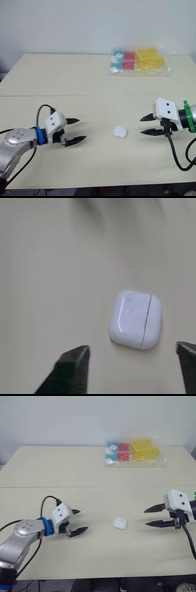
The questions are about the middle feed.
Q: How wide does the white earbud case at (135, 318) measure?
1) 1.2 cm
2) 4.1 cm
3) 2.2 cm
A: 2)
